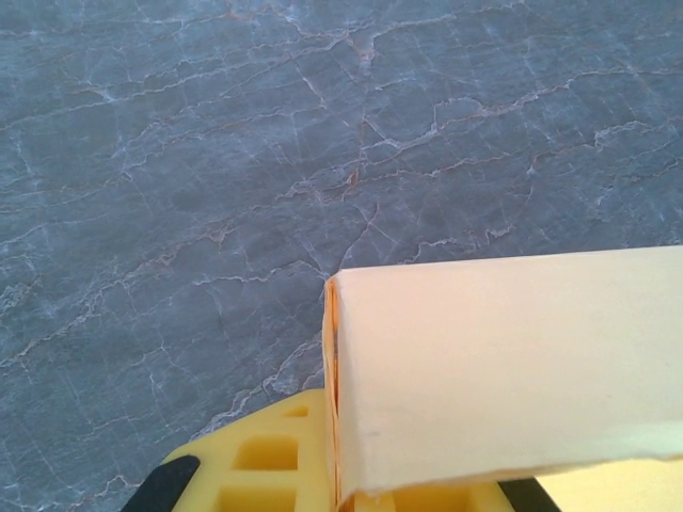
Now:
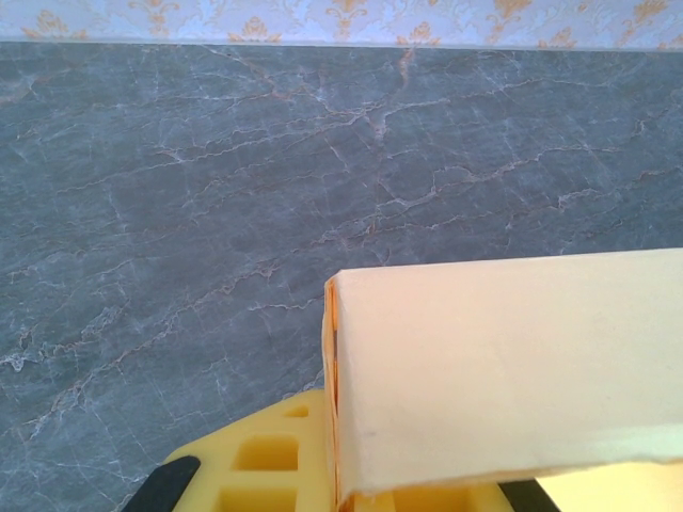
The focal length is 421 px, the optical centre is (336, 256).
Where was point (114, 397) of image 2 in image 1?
[15, 401]
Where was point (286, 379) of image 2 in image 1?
[241, 372]
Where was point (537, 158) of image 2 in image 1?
[567, 85]
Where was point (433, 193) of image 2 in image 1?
[434, 131]
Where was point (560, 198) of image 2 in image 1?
[597, 134]
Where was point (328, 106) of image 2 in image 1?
[300, 27]
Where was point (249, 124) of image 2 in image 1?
[199, 52]
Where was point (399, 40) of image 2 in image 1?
out of view
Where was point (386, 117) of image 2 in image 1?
[375, 40]
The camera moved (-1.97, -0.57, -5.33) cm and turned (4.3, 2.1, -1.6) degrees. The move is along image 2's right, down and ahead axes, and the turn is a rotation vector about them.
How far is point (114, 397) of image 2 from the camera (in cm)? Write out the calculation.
Same point in image 1: (15, 401)
Lens distortion: small
Without the rotation = (15, 401) rotated by (-4.3, -2.1, 1.6) degrees = (-25, 432)
Parallax in x = -25 - 114 = -139 px
Pixels from centre = -25 - 336 = -361 px
Depth = (focal length * move right - pixels from centre * move ahead) / parallax = (421 * (-1.97) - (-361) * (-5.33)) / (-139) = (-829.37 - 1924.13) / (-139) = -2753.5 / (-139) = 19.8 cm
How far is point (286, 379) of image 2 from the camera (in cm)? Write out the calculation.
Same point in image 1: (241, 372)
Lens distortion: small
Without the rotation = (241, 372) rotated by (-4.3, -2.1, 1.6) degrees = (218, 405)
Parallax in x = 218 - 286 = -68 px
Pixels from centre = 218 - 336 = -118 px
Depth = (focal length * move right - pixels from centre * move ahead) / parallax = (421 * (-1.97) - (-118) * (-5.33)) / (-68) = (-829.37 - 628.94) / (-68) = -1458.31 / (-68) = 21.4 cm
